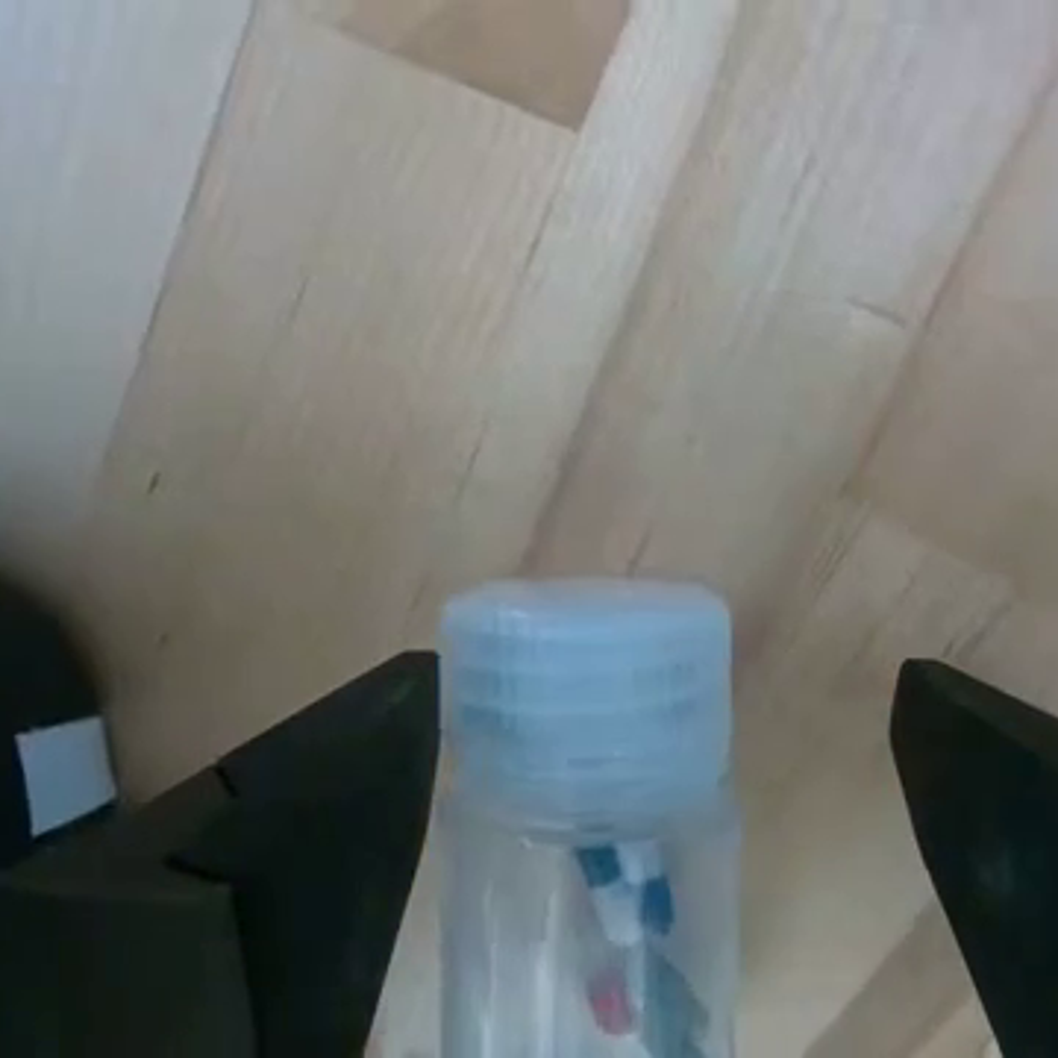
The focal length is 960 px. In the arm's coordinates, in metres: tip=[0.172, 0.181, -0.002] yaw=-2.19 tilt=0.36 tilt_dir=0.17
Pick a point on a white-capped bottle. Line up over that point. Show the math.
White-capped bottle: pixel (586, 662)
Where the gripper would land: (673, 701)
Error right in the picture ≈ -0.010 m
Error up in the picture ≈ 0.004 m
Picture right, in the arm's axes = (cos(yaw), sin(yaw)) = (cos(-2.19), sin(-2.19)) = (-0.580, -0.814)
Picture up, in the arm's axes = (-sin(yaw), cos(yaw)) = (0.814, -0.580)
Move = error right × picture right + error up × picture up = -0.010 × (-0.580, -0.814) + 0.004 × (0.814, -0.580) = (0.009, 0.006) m
Goal = tip + move = (0.172, 0.181) + (0.009, 0.006) = (0.181, 0.187) m
Length of the move = √(0.009² + 0.006²) = 0.011 m
Already lined up (within 0.02 m)? 0.011 < 0.02, so yes
